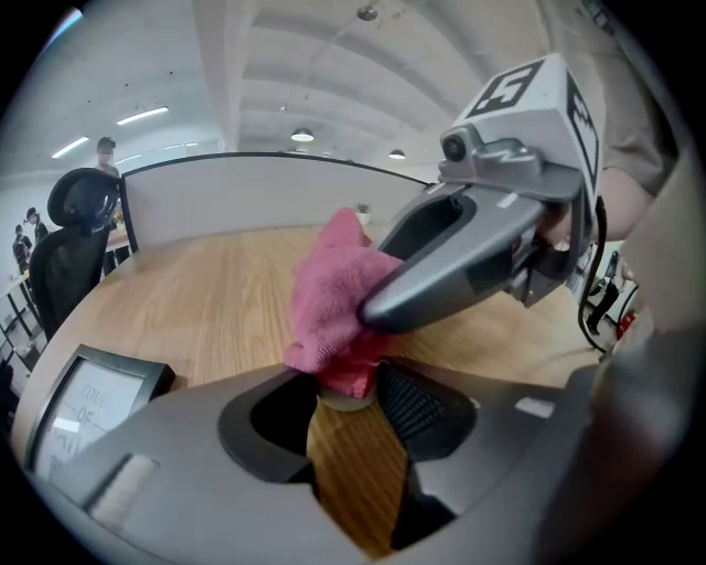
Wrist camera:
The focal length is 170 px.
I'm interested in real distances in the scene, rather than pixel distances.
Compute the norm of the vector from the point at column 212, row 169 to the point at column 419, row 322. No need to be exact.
~63 cm
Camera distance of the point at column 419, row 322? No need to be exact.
~9 cm
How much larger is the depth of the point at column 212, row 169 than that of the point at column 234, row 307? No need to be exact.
~19 cm
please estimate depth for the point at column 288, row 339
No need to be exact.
~14 cm
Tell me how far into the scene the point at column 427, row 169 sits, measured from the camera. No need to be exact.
~507 cm
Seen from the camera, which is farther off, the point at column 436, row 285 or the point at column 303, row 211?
the point at column 303, row 211
